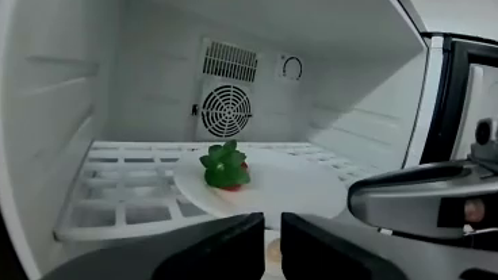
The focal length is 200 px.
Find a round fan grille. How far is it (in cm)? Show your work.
Position in the image: (226, 110)
Edge pixels: (200, 111), (251, 111)
Apparent size = 251 - 200 = 51 px
True size ~ 7.8 cm
Distance = focal length * true size / apparent size = 200 * 7.8 / 51 = 30.6 cm
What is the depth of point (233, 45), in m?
0.29
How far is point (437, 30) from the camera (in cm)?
22.0
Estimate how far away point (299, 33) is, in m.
0.27
